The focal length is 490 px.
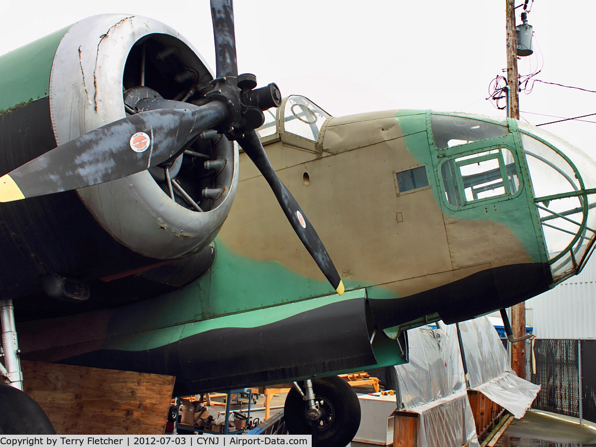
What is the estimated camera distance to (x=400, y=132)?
14.4 ft

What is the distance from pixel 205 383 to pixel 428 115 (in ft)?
10.3

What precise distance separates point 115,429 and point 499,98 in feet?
49.1

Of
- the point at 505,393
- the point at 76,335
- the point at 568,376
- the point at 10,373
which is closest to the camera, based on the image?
the point at 10,373

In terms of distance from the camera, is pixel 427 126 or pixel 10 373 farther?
pixel 427 126

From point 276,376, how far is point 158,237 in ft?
5.41

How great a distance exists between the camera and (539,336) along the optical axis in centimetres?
2507

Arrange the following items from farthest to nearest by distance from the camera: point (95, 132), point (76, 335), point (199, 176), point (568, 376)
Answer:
point (568, 376) → point (76, 335) → point (199, 176) → point (95, 132)

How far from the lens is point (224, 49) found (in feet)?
11.8

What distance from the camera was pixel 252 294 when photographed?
4.64 metres

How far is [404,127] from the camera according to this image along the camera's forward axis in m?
4.41

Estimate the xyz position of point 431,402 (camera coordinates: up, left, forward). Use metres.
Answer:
(-2.87, -2.14, 7.89)

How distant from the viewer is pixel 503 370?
1568 cm

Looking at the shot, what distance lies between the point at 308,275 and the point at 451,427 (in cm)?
521

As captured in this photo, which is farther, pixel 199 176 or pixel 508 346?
pixel 508 346

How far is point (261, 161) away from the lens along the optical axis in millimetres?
3740

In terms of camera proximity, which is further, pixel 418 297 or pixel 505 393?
pixel 505 393

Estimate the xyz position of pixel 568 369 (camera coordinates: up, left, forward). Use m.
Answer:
(-4.39, -8.13, 14.81)

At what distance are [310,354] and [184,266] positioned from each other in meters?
1.39

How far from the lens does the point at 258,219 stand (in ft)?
16.0

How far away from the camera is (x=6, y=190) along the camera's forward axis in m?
2.35

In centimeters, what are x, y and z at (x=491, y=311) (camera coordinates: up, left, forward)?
(-75, -165, 420)

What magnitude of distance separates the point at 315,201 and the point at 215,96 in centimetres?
153
